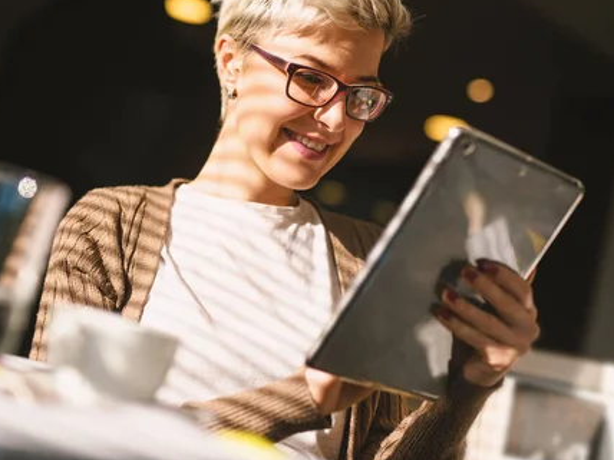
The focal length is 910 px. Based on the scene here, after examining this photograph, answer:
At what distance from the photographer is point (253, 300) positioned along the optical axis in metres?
1.55

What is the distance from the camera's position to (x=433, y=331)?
41.5 inches

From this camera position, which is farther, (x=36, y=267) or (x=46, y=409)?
(x=36, y=267)

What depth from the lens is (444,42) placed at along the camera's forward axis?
336 cm

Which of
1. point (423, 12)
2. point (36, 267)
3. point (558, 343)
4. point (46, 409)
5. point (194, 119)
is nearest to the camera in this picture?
point (46, 409)

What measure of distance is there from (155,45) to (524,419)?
1703 millimetres

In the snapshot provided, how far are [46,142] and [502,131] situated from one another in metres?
1.94

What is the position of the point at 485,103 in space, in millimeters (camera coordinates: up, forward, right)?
(504, 3660, 713)

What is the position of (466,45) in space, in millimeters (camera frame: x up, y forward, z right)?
(700, 3461, 605)

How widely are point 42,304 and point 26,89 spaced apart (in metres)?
1.38

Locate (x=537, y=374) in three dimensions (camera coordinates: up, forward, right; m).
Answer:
(-0.48, 3.08, 0.77)

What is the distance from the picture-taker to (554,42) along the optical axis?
3.97 metres

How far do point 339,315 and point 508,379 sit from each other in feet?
7.17

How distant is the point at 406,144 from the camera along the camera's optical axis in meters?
3.25

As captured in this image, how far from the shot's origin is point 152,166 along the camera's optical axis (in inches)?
104

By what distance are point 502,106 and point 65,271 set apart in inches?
105

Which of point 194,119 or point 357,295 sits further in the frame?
point 194,119

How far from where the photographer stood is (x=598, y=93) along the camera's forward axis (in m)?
4.31

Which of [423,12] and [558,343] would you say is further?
[558,343]

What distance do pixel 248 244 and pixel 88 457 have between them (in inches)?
43.6

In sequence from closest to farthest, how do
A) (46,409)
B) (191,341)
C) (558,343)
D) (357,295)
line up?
1. (46,409)
2. (357,295)
3. (191,341)
4. (558,343)

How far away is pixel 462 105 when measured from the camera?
356 centimetres

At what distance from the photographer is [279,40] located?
59.7 inches
